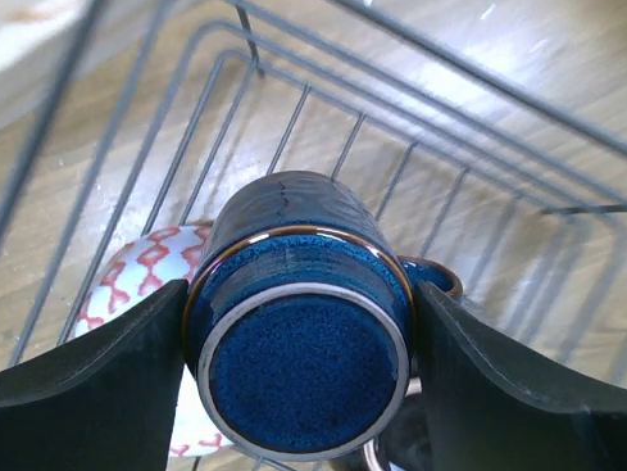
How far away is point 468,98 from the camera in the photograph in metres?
0.276

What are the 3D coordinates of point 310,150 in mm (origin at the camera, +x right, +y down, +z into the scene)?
(-1, -47, 280)

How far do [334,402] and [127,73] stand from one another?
0.230 meters

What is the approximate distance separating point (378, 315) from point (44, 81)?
0.232 metres

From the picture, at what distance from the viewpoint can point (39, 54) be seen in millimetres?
232

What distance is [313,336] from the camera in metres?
0.112

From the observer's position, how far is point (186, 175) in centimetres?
28.2

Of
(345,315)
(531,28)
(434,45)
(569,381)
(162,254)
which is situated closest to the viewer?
(569,381)

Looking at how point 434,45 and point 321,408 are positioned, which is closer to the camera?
point 321,408

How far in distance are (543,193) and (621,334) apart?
0.320 ft

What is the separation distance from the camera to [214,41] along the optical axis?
0.274 meters

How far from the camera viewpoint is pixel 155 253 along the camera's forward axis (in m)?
0.232

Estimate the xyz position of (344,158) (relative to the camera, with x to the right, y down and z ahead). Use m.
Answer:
(0.017, -0.043, 0.279)

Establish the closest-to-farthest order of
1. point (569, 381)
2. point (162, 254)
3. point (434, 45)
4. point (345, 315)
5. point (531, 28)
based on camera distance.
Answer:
point (569, 381)
point (345, 315)
point (434, 45)
point (162, 254)
point (531, 28)

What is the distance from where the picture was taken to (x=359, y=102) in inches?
10.92

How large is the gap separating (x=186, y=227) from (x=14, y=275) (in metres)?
0.117

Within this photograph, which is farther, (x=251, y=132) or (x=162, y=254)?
(x=251, y=132)

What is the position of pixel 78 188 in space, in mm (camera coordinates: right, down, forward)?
(-132, -27, 284)

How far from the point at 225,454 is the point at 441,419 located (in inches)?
8.92

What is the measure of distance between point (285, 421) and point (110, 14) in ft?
0.684

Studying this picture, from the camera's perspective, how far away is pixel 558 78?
274mm

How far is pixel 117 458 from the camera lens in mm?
93
